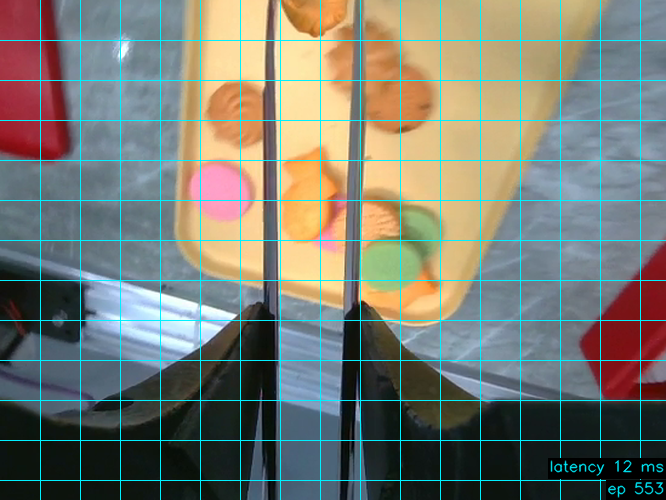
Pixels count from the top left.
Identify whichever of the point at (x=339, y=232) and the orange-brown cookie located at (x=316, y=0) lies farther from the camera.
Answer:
The point at (x=339, y=232)
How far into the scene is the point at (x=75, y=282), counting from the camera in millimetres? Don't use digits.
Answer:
Four hundred seven millimetres
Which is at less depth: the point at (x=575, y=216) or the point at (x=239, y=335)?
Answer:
The point at (x=239, y=335)
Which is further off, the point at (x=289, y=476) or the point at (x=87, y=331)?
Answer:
The point at (x=289, y=476)
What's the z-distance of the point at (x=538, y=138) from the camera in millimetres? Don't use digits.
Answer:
Two hundred ninety millimetres
